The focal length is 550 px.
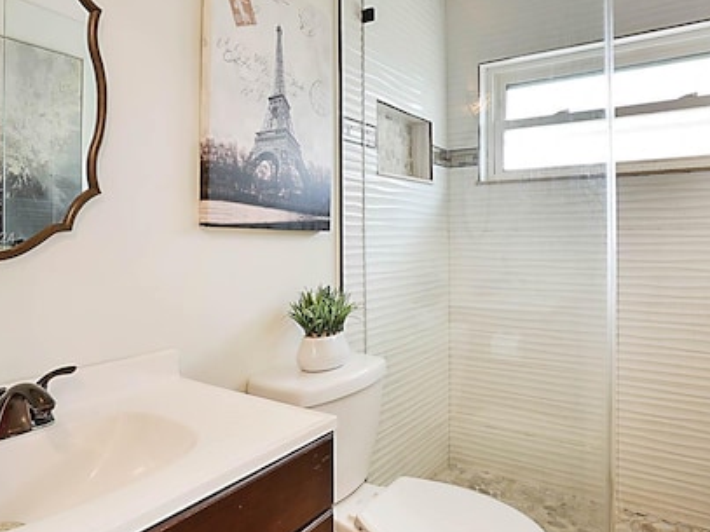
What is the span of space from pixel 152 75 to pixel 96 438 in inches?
32.2

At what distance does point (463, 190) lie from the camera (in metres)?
2.31

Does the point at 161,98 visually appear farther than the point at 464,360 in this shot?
No

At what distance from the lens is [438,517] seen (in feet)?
4.88

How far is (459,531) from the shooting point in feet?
4.69

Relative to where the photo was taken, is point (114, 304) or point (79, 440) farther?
point (114, 304)

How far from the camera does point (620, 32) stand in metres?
2.34

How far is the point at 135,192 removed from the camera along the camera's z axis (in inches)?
49.2

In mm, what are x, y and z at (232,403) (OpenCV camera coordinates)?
(-248, 278, 1120)

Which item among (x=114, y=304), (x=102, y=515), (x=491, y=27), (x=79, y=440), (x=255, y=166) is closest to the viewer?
(x=102, y=515)

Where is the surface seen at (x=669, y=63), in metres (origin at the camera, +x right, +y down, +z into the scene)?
(1.34, -0.87, 2.30)

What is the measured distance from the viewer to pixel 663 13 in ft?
7.37

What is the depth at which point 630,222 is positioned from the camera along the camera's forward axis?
2.36 m

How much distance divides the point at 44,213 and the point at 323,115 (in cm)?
102

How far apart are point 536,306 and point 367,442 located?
3.10 ft

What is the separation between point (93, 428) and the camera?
1056mm

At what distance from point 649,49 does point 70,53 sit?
7.47 ft

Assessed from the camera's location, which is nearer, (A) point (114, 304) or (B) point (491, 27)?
(A) point (114, 304)

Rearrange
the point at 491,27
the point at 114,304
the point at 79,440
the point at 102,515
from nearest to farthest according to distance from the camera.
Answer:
the point at 102,515 → the point at 79,440 → the point at 114,304 → the point at 491,27

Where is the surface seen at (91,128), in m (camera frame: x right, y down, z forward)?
(-0.56, -0.29, 1.14)

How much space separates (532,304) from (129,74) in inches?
65.3

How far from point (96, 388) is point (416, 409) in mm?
1454

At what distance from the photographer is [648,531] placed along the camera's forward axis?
227 cm
